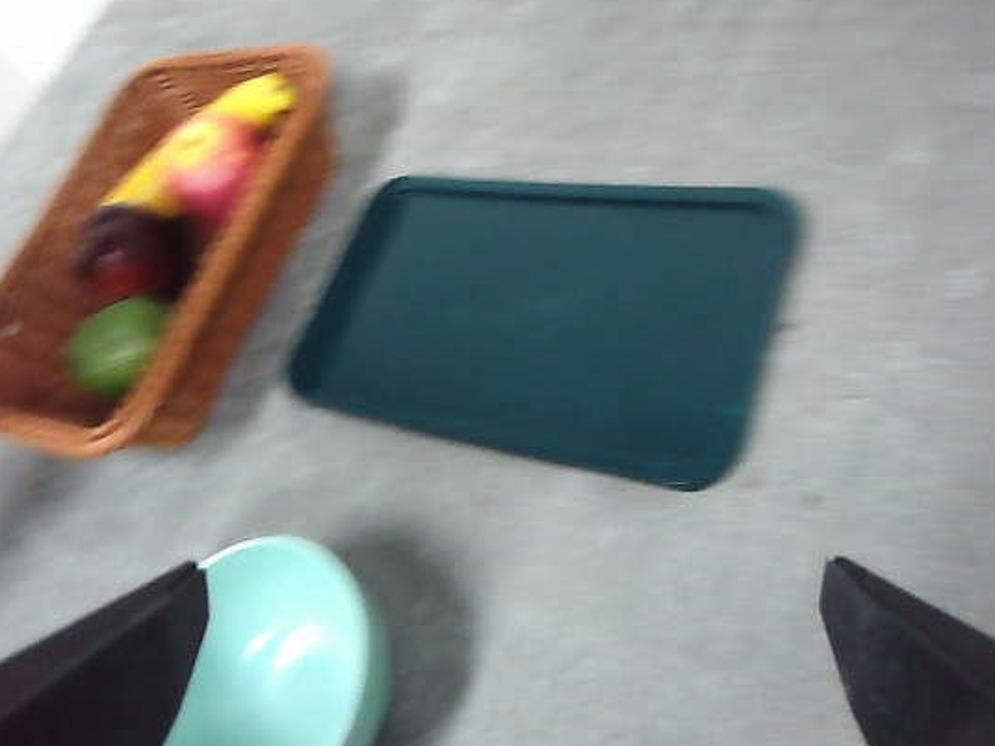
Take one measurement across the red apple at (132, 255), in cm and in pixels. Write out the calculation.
True size ≈ 5.3 cm
Edges: (132, 208), (132, 295)
Size in pixels = 295 - 208 = 87 px
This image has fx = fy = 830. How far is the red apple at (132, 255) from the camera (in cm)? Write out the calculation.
Depth = focal length × true size / size in pixels = 830 × 5.3 / 87 = 50.6 cm
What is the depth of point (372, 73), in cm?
61.0
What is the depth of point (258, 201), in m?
0.48
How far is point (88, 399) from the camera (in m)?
0.54
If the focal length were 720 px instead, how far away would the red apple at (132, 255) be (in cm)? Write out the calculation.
Depth = focal length × true size / size in pixels = 720 × 5.3 / 87 = 43.9 cm
